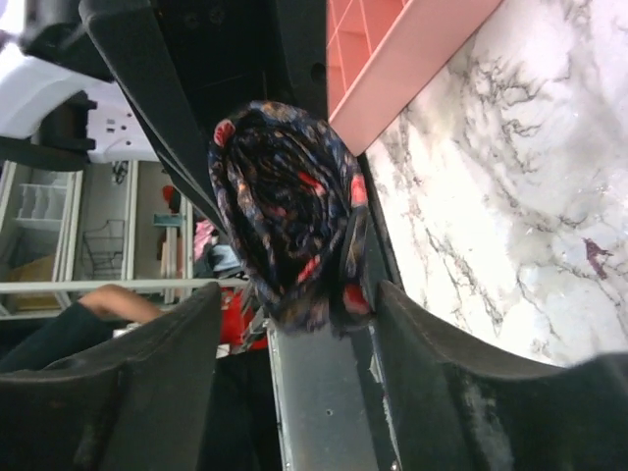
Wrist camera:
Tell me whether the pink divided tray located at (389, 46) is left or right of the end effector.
Pretty sure it's right.
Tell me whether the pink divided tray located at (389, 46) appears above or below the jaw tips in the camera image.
In the camera image, the pink divided tray located at (389, 46) is above the jaw tips.
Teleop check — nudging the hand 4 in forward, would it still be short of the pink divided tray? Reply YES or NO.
YES
